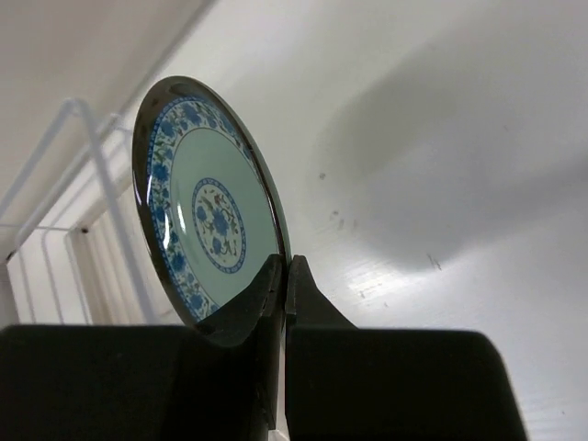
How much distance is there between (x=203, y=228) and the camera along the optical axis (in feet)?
0.660

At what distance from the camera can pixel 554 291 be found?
0.797 ft

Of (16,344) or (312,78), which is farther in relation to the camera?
(312,78)

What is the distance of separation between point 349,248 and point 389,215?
0.048 m

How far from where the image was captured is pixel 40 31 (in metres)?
0.377

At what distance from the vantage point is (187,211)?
0.205 m

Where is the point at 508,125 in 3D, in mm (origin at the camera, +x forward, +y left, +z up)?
(255, -147, 66)

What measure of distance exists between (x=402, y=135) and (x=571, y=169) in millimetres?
119

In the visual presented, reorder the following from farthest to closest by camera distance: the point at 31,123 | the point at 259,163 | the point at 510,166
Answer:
the point at 31,123 > the point at 510,166 > the point at 259,163

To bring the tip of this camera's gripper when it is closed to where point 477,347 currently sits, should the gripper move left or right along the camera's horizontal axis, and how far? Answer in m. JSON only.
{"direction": "right", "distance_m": 0.022}

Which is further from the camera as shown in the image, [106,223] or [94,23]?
[106,223]

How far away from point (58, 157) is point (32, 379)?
2.204 ft

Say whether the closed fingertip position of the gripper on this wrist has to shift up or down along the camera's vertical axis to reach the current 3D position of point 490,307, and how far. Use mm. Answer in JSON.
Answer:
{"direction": "down", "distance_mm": 47}

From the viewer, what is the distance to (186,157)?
0.634 ft

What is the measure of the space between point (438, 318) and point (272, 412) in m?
0.247

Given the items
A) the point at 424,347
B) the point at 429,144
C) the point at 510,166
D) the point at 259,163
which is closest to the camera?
the point at 424,347

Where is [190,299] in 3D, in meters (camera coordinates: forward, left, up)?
(0.215, 0.067, -0.048)

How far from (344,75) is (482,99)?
0.396 feet

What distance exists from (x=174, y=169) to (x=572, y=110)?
255 millimetres

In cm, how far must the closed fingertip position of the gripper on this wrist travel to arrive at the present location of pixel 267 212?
2.8

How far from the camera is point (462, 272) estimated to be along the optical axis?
0.903ft

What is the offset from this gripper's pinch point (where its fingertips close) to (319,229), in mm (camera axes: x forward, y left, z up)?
(197, -22, 8)

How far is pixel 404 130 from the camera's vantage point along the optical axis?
0.296 metres

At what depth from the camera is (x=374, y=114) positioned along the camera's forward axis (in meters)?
0.310

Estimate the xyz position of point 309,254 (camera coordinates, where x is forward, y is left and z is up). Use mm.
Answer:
(353, -7, -36)

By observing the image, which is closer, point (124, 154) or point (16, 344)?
point (16, 344)

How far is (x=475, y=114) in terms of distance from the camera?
266 mm
